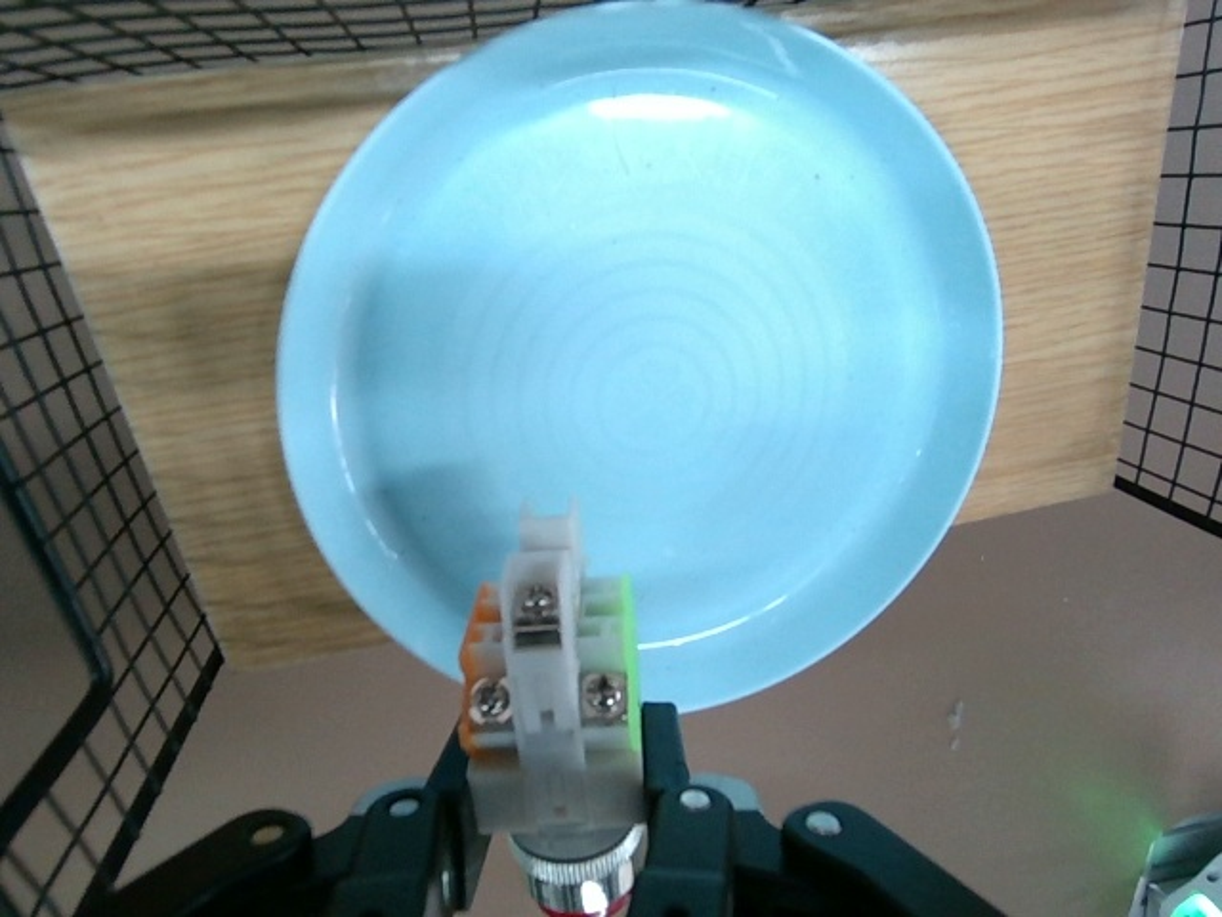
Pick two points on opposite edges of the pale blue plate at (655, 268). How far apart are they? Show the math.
Real span ≈ 19.3 cm
Edges: (287, 298), (995, 398)
Apparent span = √((995 - 287)² + (398 - 298)²) = 715 px
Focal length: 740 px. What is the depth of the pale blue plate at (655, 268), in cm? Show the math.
Depth = focal length · real span / apparent span = 740 · 19.3 / 715 = 20.0 cm
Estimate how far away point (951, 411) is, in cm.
22.3
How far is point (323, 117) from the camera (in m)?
0.169
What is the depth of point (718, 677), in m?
0.233
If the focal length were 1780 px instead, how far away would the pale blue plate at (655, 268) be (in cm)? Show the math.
Depth = focal length · real span / apparent span = 1780 · 19.3 / 715 = 48.0 cm
